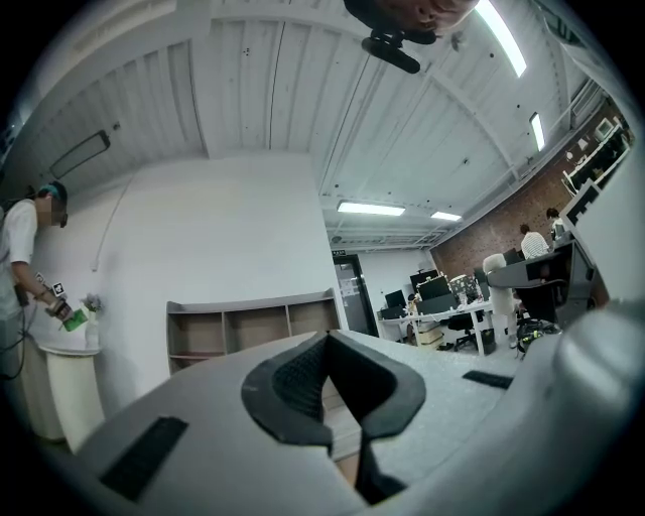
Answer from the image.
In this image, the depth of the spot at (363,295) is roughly 443 cm.
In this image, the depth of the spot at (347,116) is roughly 129 cm.
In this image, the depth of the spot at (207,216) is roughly 93 cm.
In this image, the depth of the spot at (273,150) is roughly 145 cm.
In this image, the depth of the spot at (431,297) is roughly 237 cm.
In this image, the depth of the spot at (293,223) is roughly 110 cm.
